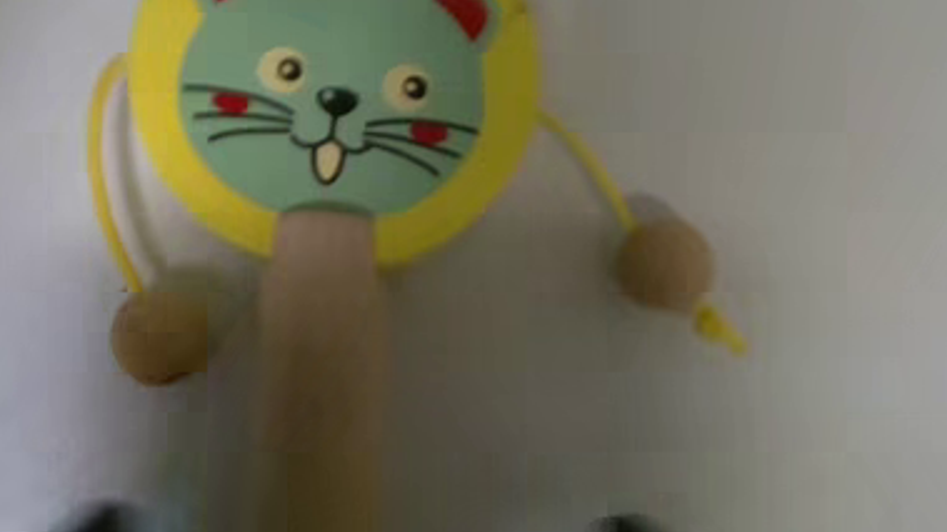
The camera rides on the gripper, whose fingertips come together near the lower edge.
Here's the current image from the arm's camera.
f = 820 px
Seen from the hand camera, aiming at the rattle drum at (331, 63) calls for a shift up.
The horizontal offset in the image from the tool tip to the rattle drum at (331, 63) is 0.5 cm to the left.
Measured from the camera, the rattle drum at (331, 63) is 10.8 cm away.
